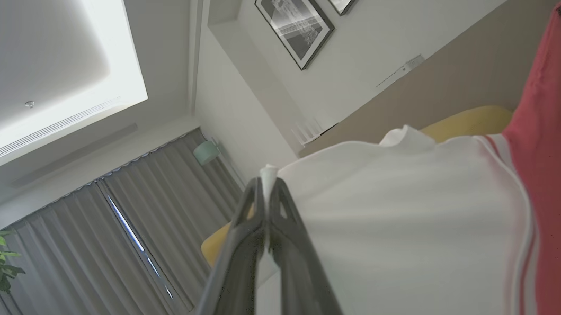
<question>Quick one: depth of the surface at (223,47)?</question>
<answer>2.033 m.</answer>
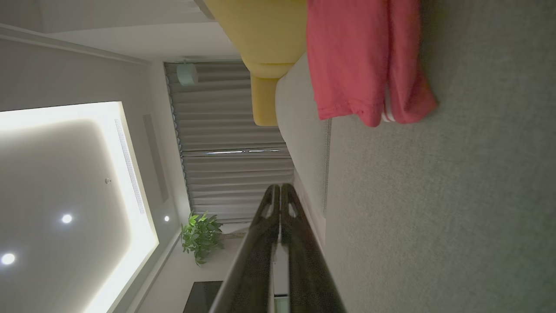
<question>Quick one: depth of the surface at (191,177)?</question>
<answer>3.938 m.</answer>
